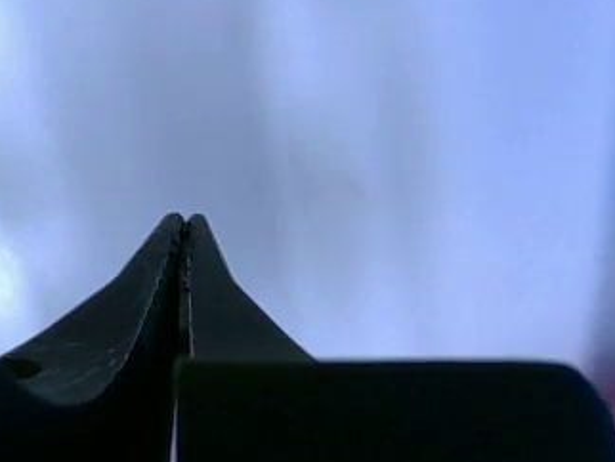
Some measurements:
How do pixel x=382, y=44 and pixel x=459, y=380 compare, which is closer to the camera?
Pixel x=459, y=380.
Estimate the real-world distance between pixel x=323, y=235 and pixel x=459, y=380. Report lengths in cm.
21.2 cm.
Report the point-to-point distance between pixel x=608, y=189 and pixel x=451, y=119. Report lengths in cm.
6.3 cm.
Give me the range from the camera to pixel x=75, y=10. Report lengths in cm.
19.2 cm.
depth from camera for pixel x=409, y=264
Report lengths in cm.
26.0 cm.
